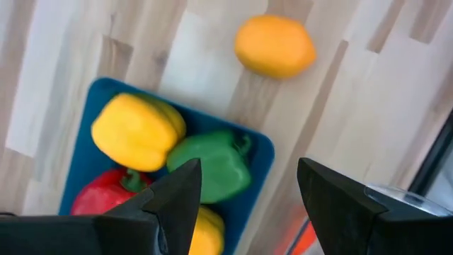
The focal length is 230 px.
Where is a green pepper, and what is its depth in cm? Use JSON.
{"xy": [214, 146], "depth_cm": 21.8}
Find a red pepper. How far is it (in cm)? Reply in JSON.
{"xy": [118, 183], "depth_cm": 24.7}
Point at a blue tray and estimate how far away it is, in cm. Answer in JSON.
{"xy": [92, 163], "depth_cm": 25.6}
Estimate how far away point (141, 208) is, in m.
0.06
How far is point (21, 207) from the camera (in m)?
0.32
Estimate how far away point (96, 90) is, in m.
0.22
